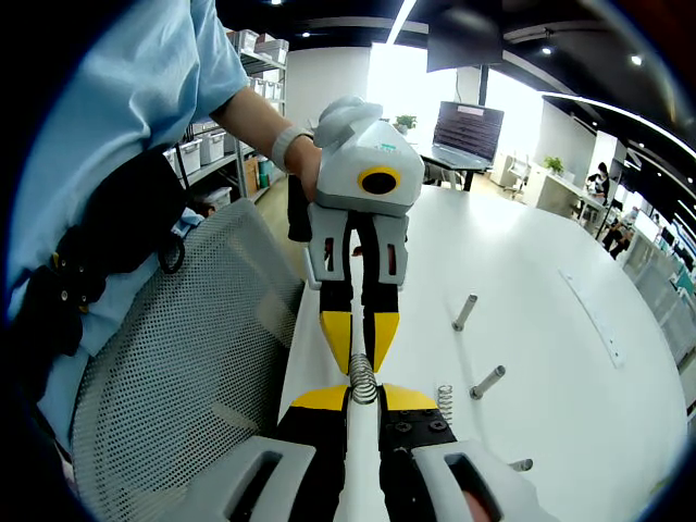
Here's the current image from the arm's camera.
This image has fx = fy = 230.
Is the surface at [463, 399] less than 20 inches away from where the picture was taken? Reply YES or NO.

YES.

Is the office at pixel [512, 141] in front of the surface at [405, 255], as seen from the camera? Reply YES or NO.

NO.

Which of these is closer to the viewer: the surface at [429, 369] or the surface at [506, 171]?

surface at [429, 369]

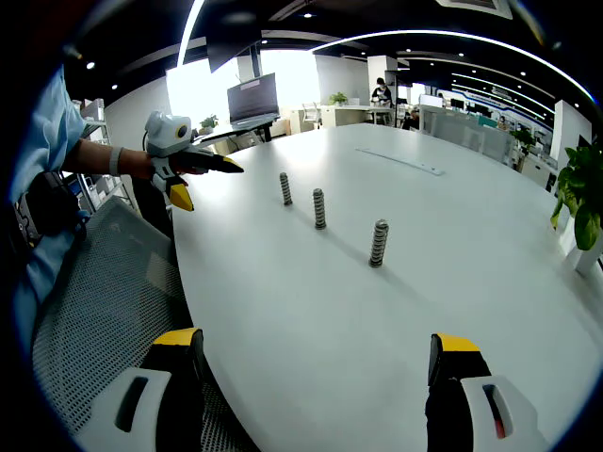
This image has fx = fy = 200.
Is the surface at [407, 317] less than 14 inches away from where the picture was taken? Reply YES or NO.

YES.

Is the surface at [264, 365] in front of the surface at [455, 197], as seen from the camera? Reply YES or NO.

YES.

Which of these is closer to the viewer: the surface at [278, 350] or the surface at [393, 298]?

surface at [278, 350]

